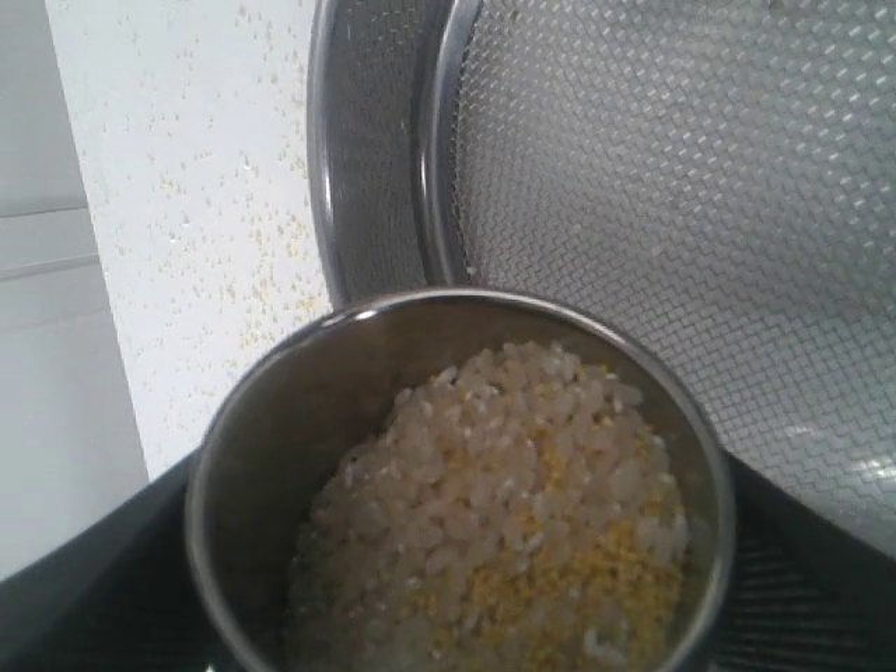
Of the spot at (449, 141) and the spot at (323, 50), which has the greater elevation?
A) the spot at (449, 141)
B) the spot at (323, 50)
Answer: B)
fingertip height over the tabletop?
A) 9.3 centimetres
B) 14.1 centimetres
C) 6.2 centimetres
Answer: A)
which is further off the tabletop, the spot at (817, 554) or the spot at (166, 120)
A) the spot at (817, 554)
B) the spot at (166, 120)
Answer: A)
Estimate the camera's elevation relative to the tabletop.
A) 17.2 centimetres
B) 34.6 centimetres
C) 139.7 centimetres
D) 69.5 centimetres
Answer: A)
